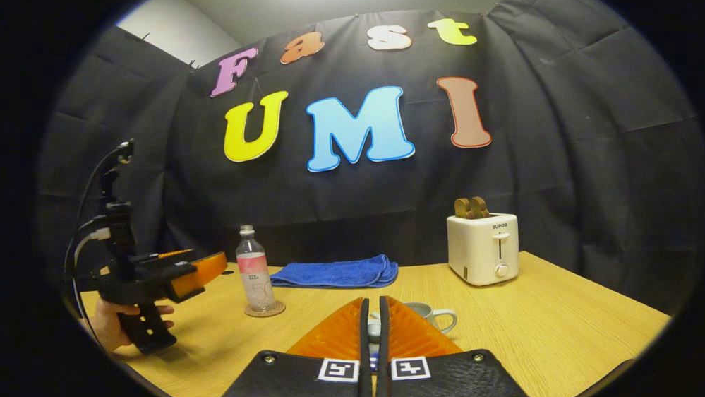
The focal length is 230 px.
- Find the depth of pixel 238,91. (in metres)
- Roughly 0.856 m.
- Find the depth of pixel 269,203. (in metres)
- Roughly 0.756 m.
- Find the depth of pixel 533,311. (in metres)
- Roughly 0.235 m.
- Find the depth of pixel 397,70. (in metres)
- Roughly 0.722 m.
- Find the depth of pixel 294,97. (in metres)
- Roughly 0.785 m.
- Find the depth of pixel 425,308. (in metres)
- Roughly 0.269 m.
